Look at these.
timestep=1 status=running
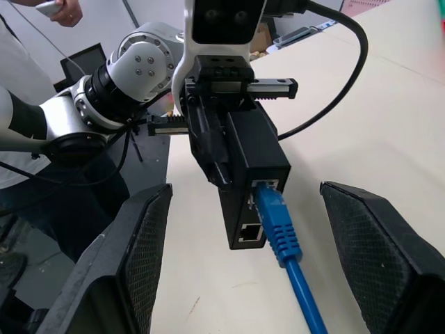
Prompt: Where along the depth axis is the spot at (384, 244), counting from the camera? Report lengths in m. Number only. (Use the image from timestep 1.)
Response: 0.065

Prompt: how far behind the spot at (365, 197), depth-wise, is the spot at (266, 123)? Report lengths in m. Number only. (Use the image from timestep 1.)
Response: 0.063

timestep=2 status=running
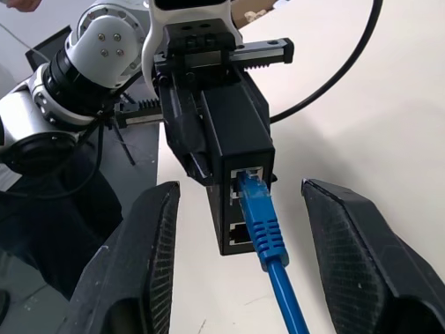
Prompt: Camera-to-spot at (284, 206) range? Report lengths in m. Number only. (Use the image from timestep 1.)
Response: 0.111

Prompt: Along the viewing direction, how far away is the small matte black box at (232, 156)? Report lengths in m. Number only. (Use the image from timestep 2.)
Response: 0.125

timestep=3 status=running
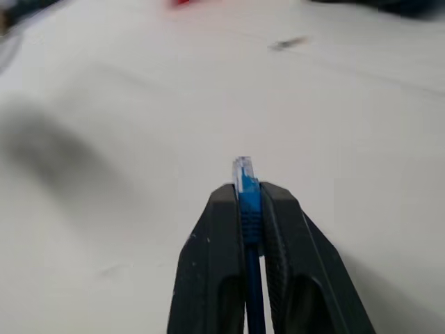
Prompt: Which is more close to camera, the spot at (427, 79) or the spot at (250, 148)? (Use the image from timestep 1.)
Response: spot at (250, 148)

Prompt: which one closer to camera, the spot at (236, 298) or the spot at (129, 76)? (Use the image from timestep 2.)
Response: spot at (236, 298)

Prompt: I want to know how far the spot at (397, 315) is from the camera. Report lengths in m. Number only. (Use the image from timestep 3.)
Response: 0.107

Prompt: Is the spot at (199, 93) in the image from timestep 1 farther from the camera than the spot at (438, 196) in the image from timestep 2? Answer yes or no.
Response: No

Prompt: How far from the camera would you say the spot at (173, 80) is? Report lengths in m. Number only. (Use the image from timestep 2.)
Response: 0.174

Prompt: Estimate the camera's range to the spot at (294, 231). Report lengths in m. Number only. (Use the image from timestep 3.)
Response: 0.067

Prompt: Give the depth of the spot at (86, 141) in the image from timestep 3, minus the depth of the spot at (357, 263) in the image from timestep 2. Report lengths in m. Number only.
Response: 0.175

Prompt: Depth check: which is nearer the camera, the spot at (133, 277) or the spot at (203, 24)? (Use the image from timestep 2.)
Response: spot at (133, 277)

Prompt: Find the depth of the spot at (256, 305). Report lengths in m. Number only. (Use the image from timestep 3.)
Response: 0.074

